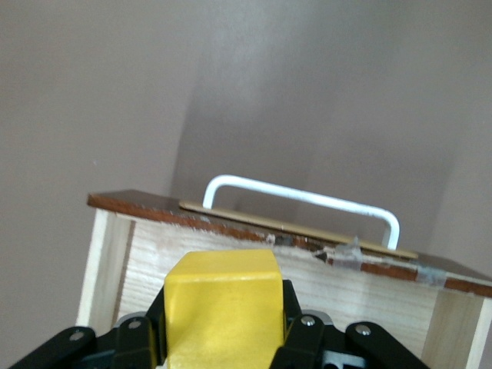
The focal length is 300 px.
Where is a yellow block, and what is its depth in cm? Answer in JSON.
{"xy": [224, 300], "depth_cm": 12.6}
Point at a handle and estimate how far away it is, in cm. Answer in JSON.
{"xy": [233, 181], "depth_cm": 25.0}
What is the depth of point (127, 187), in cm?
40.3
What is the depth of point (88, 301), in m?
0.241
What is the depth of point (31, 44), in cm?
38.3
